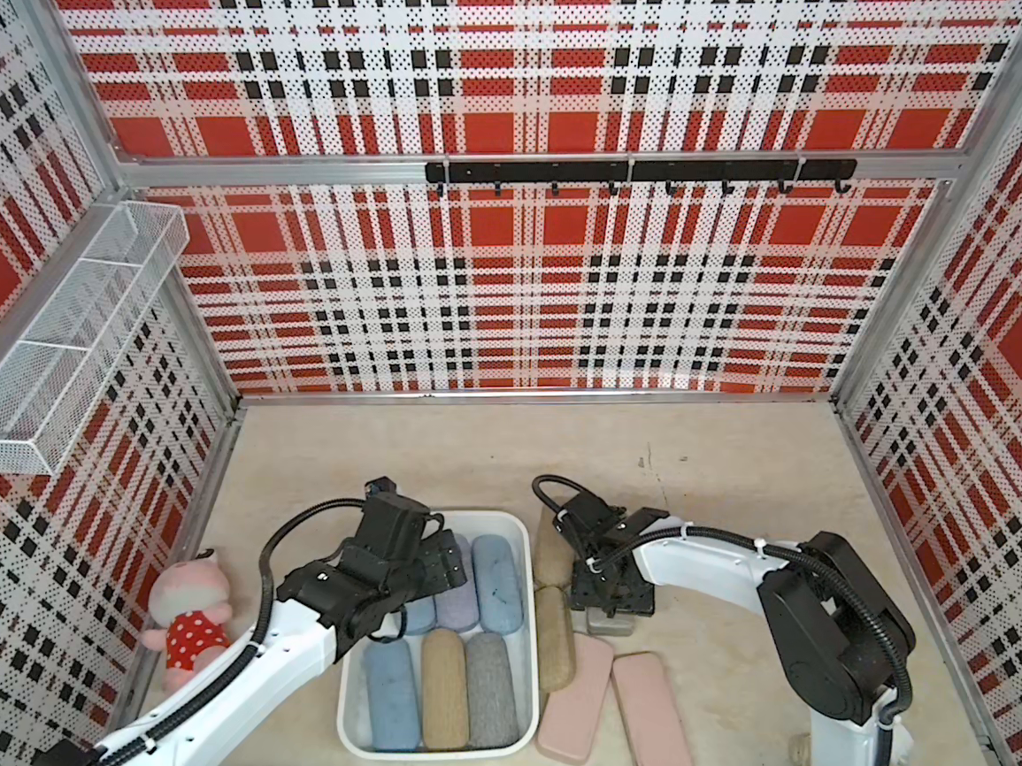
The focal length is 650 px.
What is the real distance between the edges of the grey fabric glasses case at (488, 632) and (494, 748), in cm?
15.1
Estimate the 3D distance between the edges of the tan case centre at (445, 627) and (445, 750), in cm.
15.7
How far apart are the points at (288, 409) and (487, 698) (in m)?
0.703
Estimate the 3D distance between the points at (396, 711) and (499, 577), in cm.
23.5
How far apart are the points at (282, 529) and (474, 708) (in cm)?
33.9
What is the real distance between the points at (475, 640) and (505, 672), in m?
0.062
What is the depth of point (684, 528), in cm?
64.4
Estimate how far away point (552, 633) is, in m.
0.874
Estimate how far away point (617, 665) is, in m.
0.874
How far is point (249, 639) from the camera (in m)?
0.511
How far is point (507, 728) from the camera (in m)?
0.816
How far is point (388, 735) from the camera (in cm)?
81.5
